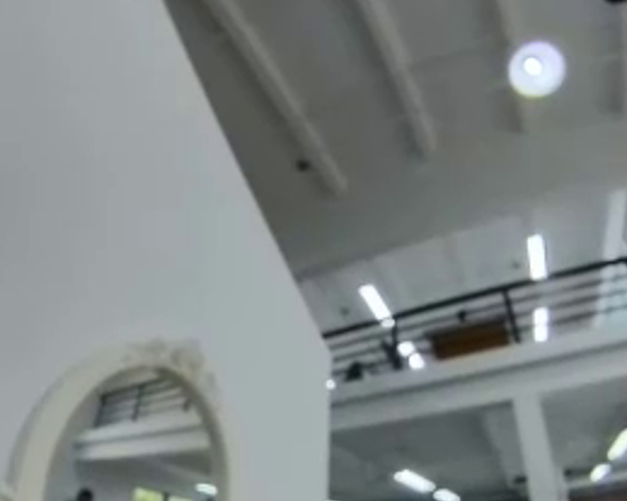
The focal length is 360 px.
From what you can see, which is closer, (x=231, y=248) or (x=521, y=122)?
(x=231, y=248)

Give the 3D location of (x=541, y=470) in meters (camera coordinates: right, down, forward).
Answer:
(1.648, 1.522, 1.970)

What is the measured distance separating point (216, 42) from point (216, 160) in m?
3.558

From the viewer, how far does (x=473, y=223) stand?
4.395 metres

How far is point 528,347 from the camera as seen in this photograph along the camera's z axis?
263.6 cm

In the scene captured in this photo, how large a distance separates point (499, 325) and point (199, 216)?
3.029m

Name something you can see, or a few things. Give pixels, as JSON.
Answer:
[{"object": "mirror", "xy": [141, 485]}]

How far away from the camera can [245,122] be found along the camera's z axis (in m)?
4.644

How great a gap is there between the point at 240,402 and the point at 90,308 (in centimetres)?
48.1

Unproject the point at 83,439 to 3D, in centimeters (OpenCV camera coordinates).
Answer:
(-43.9, 31.4, 56.8)

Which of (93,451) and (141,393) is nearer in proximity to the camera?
(93,451)

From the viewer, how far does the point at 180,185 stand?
1.070 meters

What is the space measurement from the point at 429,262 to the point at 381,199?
3.764ft

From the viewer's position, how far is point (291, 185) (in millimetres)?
5106

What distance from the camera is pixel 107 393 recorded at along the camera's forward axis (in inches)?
25.87

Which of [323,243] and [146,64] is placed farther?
[323,243]

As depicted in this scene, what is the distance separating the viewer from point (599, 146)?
396.3cm

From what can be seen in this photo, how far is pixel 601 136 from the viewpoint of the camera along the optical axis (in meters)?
3.991
